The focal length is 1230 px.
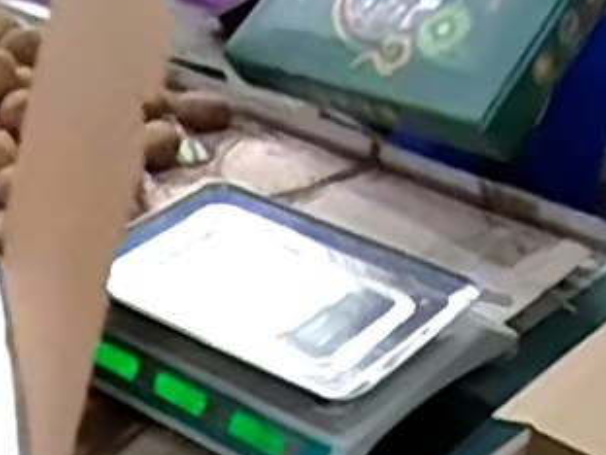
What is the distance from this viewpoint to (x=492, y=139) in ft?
4.110

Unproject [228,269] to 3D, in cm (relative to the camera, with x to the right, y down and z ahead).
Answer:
(-6.7, 3.8, 109.6)

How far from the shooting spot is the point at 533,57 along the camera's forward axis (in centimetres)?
124.3

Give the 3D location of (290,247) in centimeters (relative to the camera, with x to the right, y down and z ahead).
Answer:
(-1.2, 1.9, 114.1)

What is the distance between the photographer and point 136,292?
3.428 feet

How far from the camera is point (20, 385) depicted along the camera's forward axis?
98.9cm

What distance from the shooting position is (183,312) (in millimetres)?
1039

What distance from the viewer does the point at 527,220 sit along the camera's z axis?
4.684 ft

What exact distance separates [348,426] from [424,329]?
187 mm

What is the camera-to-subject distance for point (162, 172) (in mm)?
1469

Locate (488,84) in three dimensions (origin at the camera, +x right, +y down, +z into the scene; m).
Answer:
(0.186, -0.142, 1.252)

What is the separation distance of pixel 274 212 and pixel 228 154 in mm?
403

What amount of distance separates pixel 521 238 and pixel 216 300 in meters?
0.443

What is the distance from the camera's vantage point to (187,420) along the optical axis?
40.74 inches

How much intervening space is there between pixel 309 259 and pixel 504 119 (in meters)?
0.266

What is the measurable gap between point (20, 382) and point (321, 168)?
0.611 meters

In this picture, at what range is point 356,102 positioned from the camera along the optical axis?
4.419ft
